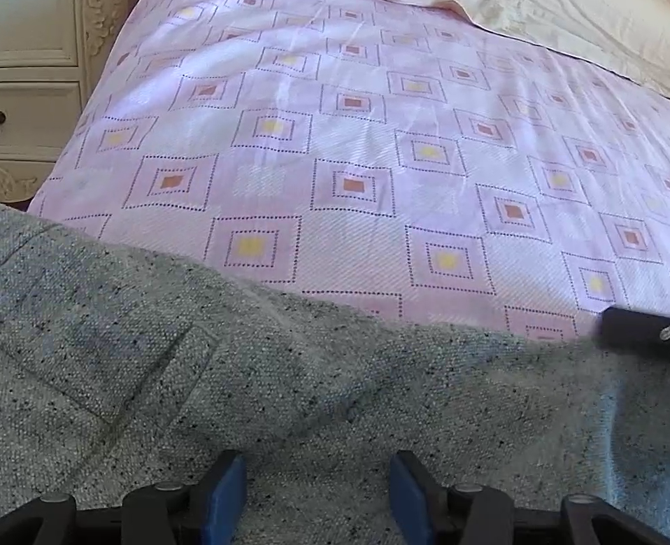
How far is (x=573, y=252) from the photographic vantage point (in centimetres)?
25.8

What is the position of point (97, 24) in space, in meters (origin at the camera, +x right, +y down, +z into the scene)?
(-0.292, -0.325, 0.565)

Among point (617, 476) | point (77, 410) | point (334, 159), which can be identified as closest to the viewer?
point (77, 410)

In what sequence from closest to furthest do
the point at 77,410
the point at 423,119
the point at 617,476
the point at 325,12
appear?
the point at 77,410, the point at 617,476, the point at 423,119, the point at 325,12

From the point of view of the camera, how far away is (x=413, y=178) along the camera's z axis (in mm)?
264

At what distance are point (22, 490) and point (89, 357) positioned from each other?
44 millimetres

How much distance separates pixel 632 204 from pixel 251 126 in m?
0.245

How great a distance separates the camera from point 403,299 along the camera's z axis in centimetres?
21.0

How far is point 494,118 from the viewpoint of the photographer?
330 mm

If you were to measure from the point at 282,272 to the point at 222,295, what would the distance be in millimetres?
49

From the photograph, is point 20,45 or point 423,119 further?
point 20,45

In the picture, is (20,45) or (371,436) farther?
(20,45)

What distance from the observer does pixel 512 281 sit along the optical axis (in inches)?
9.10

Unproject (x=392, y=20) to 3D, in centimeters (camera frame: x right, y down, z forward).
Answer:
(5.0, -21.7, 41.3)

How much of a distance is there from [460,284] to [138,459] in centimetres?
14.9

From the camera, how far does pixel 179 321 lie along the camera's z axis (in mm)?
153

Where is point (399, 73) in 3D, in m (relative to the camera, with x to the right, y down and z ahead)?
(0.044, -0.137, 0.342)

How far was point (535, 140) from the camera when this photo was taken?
32.5cm

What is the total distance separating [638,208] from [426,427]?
25.2 cm

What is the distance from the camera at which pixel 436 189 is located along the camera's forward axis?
26.2cm

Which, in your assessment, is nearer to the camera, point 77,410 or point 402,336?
point 77,410

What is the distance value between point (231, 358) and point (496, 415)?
84 millimetres

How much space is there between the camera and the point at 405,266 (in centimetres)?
22.2
